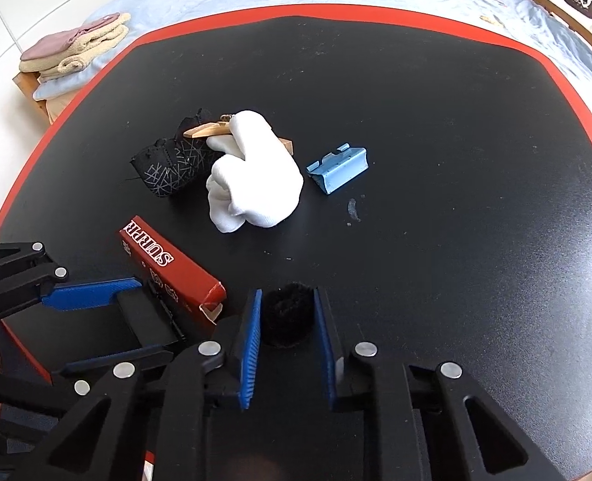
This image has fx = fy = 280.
Operator: How far does the camera sit from the black fluffy ball at <287, 315>? Use a full sentence.
Robot: The picture puts the black fluffy ball at <287, 315> at a depth of 4.5 inches.
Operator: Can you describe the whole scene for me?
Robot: A robotic gripper with blue-lined fingers holds a fuzzy black ball, with a red box lying to its left. Farther back are a bunched-up white fabric item, a black patterned fabric item, a piece of wood and a small light blue metallic clip. Folded textiles in pink and beige are stacked in the background beside a pale blue covering.
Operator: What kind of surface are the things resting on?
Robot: They are on a smooth black surface with a red edge.
Operator: how far apart pixel <413, 45> and the black fluffy ball at <287, 315>
Use a full sentence.
Robot: distance from pixel <413, 45> to the black fluffy ball at <287, 315> is roughly 11.4 inches
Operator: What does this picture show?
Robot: It shows a gripper around a fuzzy black ball, with a handful of small household items scattered nearby.
